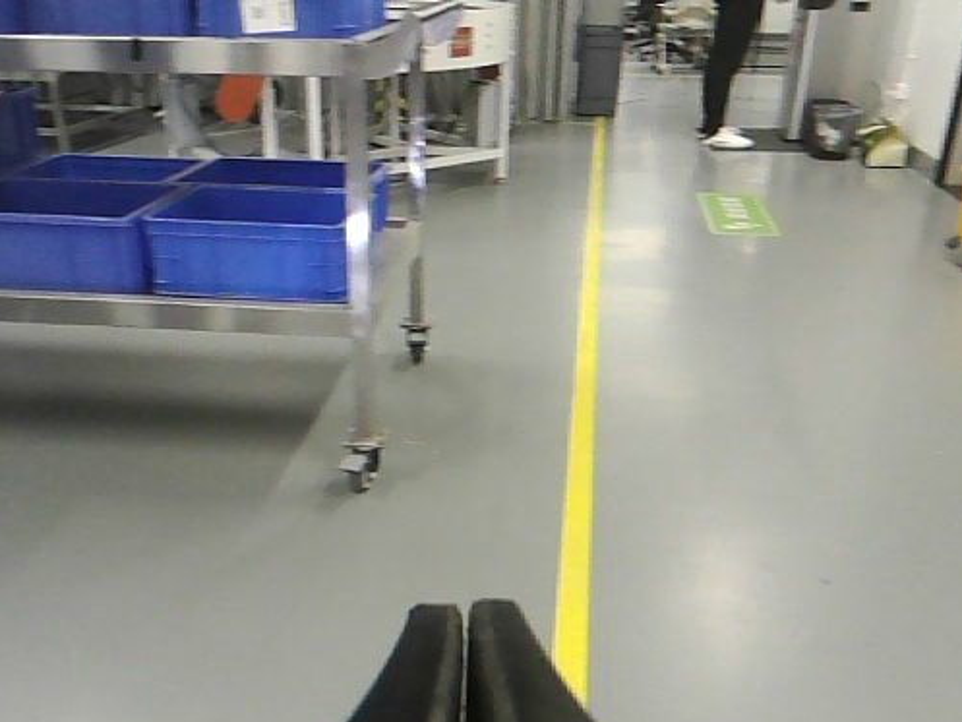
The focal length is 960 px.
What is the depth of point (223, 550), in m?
1.85
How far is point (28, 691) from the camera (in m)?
1.49
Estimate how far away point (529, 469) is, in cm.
215.9
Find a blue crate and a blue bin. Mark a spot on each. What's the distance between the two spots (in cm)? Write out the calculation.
Blue crate: pixel (4, 233), depth ≈ 199.0 cm
Blue bin: pixel (262, 242), depth ≈ 196.1 cm
Gap across the image ≈ 53.5 cm
Depth gap = 199.0 - 196.1 = 2.9 cm
Straight-line distance = sqrt(gap across the image^2 + depth gap^2) = sqrt(53.5^2 + 2.9^2) = 53.6 cm
